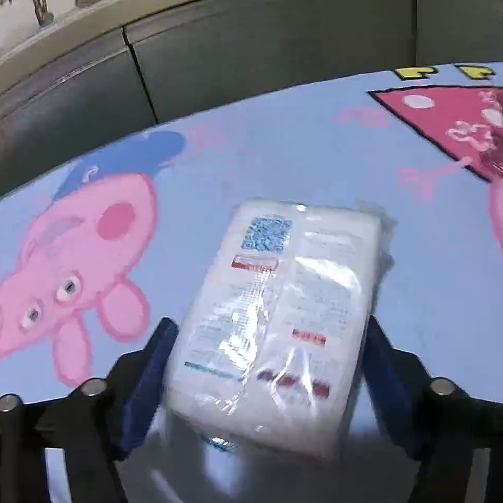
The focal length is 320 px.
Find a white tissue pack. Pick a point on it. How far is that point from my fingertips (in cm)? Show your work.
Where the fingertips would meet: pixel (265, 321), depth ≈ 13.1 cm
White tissue pack: pixel (279, 325), depth ≈ 10.3 cm
Ahead = object depth - fingertip depth = 10.3 - 13.1 = -2.8 cm
Right of the fingertips ≈ 0.5 cm
Down from the fingertips ≈ -0.6 cm
Straight-line distance = √(ahead² + right² + down²) = √((-2.8)² + 0.5² + (-0.6)²) = 2.9 cm
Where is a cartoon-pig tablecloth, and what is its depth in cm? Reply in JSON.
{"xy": [282, 152], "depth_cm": 21.0}
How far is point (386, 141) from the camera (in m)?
0.203
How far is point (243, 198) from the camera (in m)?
0.187
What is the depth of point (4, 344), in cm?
14.3
